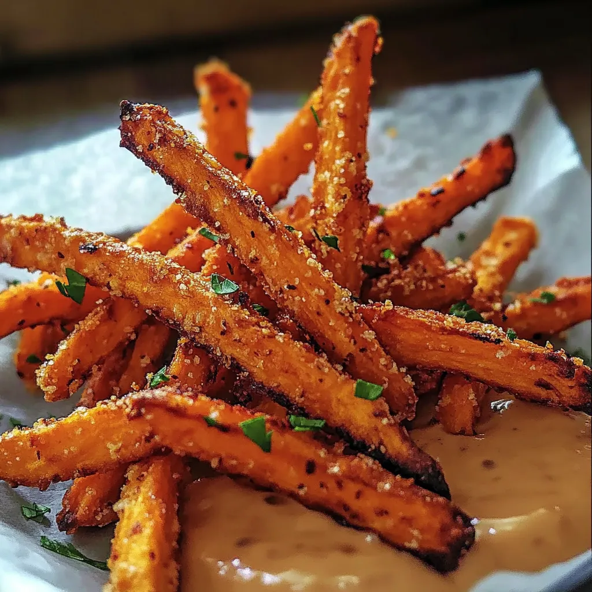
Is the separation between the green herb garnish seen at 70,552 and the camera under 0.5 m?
Yes

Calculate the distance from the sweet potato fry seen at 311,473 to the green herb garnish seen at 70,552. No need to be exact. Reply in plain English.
The distance of the sweet potato fry seen at 311,473 from the green herb garnish seen at 70,552 is about 0.06 m.

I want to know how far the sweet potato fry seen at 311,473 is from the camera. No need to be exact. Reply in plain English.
In camera coordinates, the sweet potato fry seen at 311,473 has a depth of 0.19 m.

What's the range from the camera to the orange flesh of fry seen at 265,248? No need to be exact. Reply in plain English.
The photo places the orange flesh of fry seen at 265,248 at a depth of 0.20 m.

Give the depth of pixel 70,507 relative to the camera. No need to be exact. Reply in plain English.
Pixel 70,507 has a depth from the camera of 0.20 m.

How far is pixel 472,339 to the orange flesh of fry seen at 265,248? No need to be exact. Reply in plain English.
The actual distance between pixel 472,339 and the orange flesh of fry seen at 265,248 is close to 0.05 m.

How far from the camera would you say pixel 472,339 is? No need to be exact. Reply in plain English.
By my estimate, pixel 472,339 is 0.20 m from the camera.

